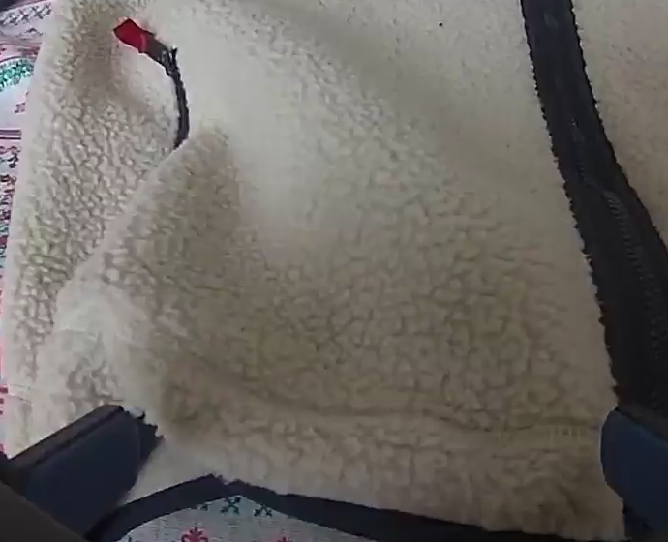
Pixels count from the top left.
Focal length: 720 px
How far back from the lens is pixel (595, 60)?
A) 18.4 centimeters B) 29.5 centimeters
B

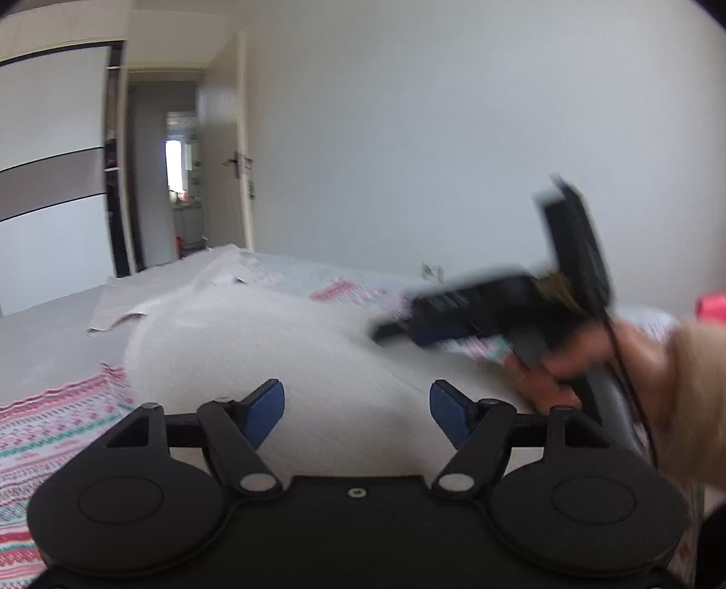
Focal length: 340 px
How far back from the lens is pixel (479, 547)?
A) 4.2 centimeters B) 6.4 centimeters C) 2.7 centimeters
A

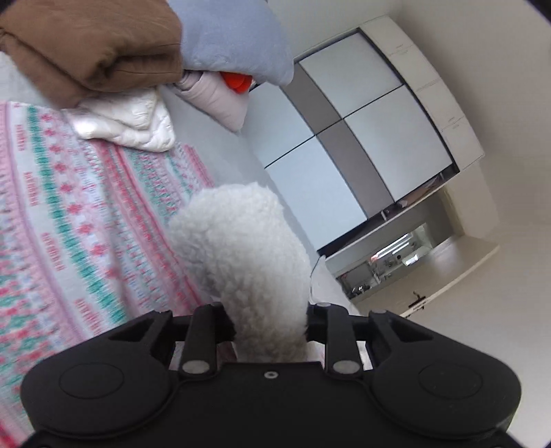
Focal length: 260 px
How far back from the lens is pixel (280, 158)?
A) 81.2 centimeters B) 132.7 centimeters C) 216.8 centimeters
C

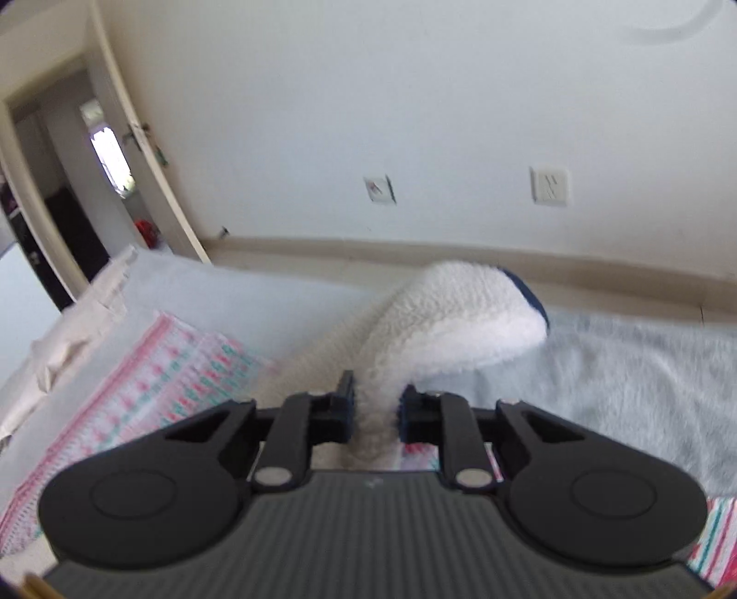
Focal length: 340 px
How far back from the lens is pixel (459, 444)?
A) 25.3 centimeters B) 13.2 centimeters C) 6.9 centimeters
C

